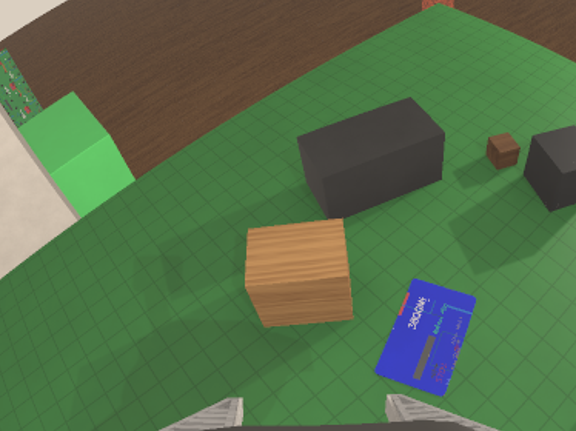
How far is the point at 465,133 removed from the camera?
18.46 inches

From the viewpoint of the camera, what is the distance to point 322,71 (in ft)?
1.90

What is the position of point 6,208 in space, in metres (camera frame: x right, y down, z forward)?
(-0.843, -0.033, 1.281)

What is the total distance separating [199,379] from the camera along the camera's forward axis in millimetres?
349

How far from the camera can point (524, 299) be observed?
1.123 feet

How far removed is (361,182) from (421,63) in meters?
0.25

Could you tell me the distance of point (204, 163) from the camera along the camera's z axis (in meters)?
0.51

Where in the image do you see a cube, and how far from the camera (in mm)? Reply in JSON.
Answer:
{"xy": [562, 167], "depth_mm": 356}

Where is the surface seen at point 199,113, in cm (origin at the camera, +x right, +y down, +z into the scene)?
(-41.0, -48.2, 219.8)

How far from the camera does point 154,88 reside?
243.3 cm

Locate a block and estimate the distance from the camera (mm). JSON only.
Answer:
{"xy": [299, 273], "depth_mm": 321}

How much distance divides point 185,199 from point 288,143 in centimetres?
12.1

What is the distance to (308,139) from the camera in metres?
0.41

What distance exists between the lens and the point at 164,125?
2.19 meters

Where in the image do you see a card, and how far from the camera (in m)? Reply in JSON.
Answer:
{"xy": [427, 337], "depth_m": 0.338}
